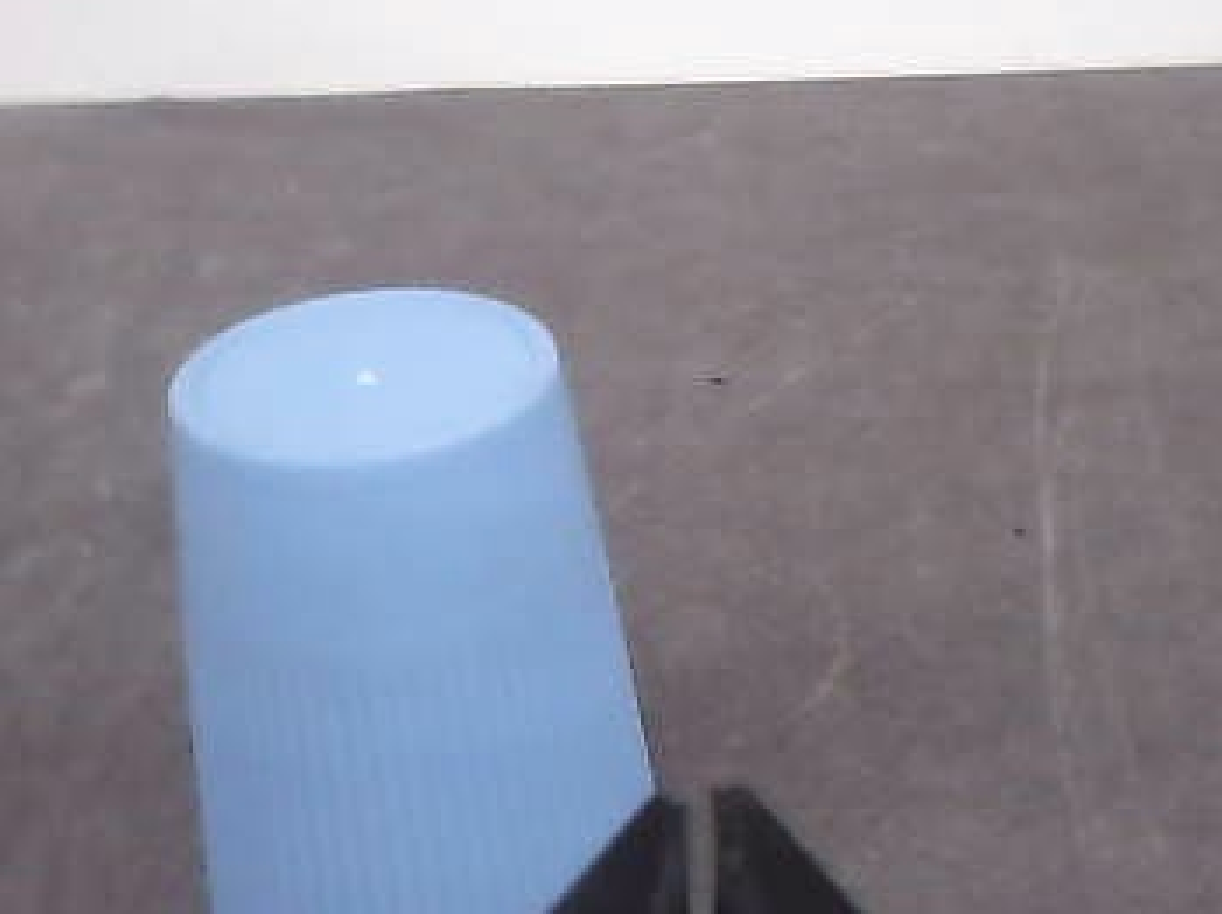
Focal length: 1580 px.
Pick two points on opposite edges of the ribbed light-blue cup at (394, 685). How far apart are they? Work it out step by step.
True size ≈ 6.9 cm
Opposite edges: (189, 703), (628, 666)
Apparent size = √((628 - 189)² + (703 - 666)²) = 441 px
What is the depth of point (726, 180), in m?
0.613
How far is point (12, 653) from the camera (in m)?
0.361
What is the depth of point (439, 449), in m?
0.218
